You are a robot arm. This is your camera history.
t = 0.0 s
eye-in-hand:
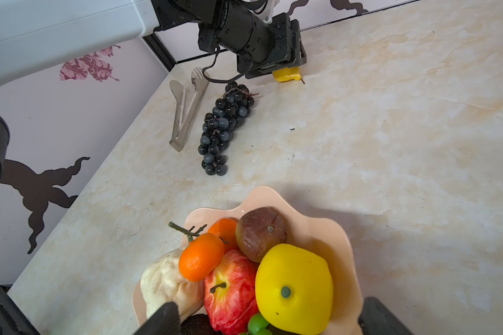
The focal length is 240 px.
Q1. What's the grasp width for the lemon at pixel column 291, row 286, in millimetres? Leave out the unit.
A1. 58

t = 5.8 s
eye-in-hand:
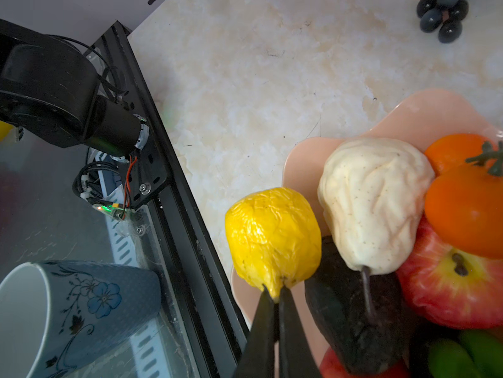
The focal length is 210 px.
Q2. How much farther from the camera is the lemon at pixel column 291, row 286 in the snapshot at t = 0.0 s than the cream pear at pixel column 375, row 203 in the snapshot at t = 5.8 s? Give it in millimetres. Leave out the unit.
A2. 58

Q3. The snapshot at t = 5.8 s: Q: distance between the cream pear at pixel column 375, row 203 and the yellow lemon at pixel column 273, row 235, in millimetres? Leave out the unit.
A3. 53

